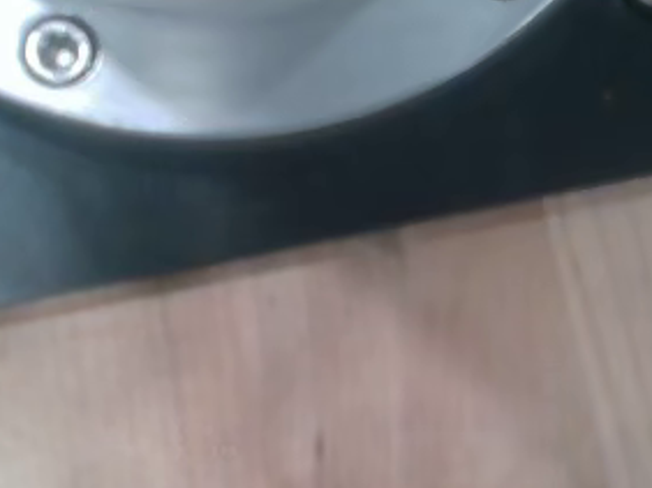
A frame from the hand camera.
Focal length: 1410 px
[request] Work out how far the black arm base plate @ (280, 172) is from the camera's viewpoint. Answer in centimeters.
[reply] Around 17.8 cm.
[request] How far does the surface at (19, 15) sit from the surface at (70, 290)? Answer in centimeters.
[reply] Around 3.4 cm.
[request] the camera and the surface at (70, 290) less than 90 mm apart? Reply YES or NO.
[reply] NO.
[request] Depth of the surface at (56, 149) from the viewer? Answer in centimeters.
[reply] Around 17.9 cm.
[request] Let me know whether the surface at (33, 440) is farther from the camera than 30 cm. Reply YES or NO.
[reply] NO.
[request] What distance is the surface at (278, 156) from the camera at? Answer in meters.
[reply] Around 0.178 m.
